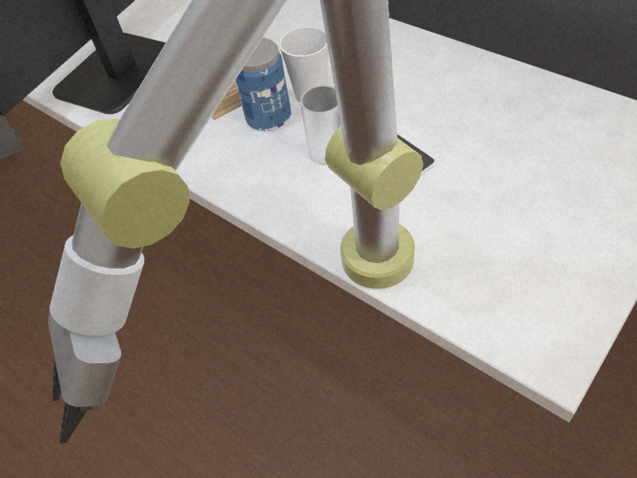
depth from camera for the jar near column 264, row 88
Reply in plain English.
0.992 m or so.

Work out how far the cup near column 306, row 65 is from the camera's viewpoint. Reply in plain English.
About 1.020 m.

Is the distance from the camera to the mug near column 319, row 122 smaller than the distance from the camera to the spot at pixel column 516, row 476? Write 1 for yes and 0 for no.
1

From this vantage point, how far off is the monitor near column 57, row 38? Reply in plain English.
The depth is 1.063 m.

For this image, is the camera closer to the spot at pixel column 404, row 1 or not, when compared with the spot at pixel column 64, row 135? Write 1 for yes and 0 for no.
1

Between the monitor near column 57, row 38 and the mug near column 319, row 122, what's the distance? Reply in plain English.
About 0.504 m.

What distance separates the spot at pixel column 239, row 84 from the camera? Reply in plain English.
Roughly 1.001 m from the viewpoint.

